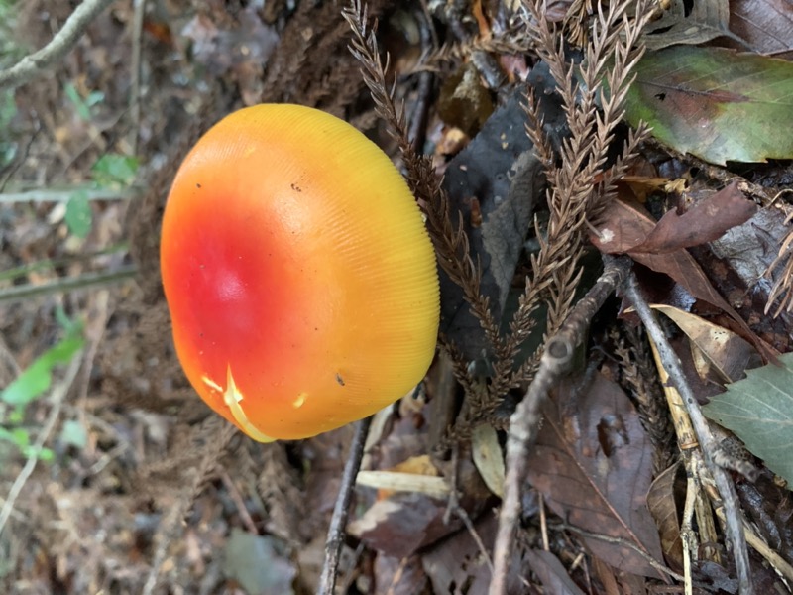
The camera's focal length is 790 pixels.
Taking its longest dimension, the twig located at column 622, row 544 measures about 4 centimeters.
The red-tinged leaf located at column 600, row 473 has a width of 4 centimeters.
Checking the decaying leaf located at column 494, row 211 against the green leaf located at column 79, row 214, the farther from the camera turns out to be the green leaf.
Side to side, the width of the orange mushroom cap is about 8 centimeters.
